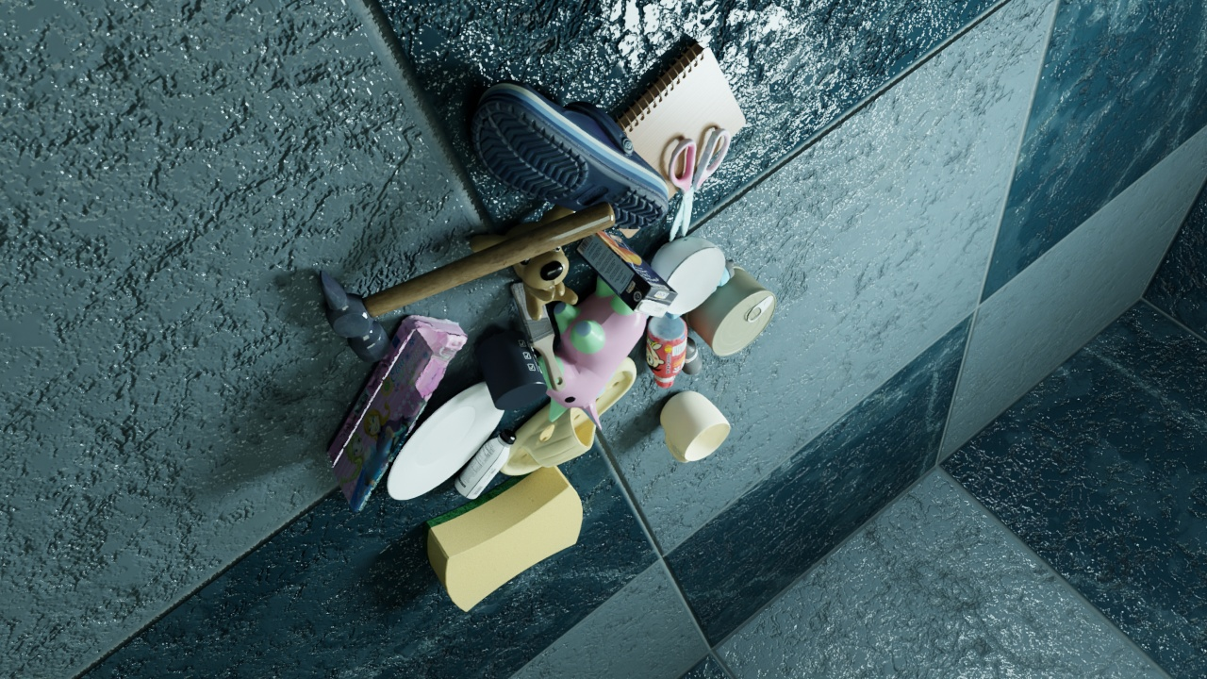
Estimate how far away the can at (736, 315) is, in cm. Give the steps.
Edge pixels: (757, 281), (706, 344)
Real size across the view ≈ 12.7 cm
Size in pixels = √((757 − 706)² + (344 − 281)²) = 81 px
Focal length ≈ 870 px
Depth = focal length × real size / size in pixels = 870 × 12.7 / 81 = 136.4 cm
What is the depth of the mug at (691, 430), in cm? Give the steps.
Edge pixels: (669, 398), (712, 453)
Real size across the view ≈ 12.1 cm
Size in pixels = √((712 − 669)² + (453 − 398)²) = 70 px
Depth = focal length × real size / size in pixels = 870 × 12.1 / 70 = 150.4 cm
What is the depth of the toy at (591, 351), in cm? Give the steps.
Edge pixels: (611, 288), (549, 418)
Real size across the view ≈ 19.6 cm
Size in pixels = √((611 − 549)² + (418 − 288)²) = 144 px
Depth = focal length × real size / size in pixels = 870 × 19.6 / 144 = 118.4 cm
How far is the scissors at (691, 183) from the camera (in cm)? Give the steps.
Edge pixels: (724, 128), (669, 240)
Real size across the view ≈ 16.1 cm
Size in pixels = √((724 − 669)² + (240 − 128)²) = 125 px
Depth = focal length × real size / size in pixels = 870 × 16.1 / 125 = 112.1 cm
